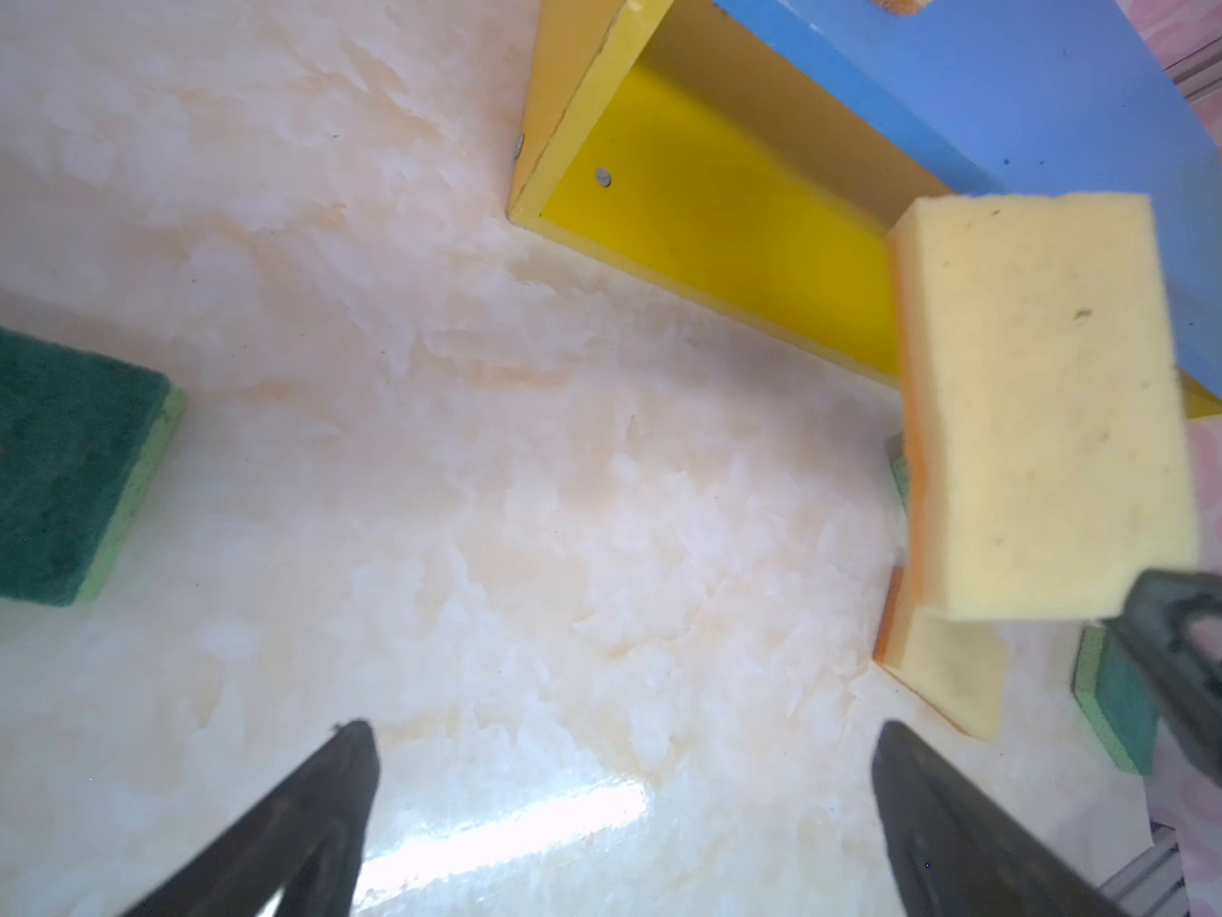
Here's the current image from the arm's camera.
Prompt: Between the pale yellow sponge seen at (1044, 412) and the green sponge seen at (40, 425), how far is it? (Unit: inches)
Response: 12.1 in.

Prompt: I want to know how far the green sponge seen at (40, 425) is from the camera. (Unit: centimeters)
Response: 15.0 cm.

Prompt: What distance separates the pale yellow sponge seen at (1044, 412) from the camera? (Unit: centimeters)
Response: 16.4 cm.

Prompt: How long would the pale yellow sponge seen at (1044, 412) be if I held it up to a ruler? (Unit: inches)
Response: 5.1 in.

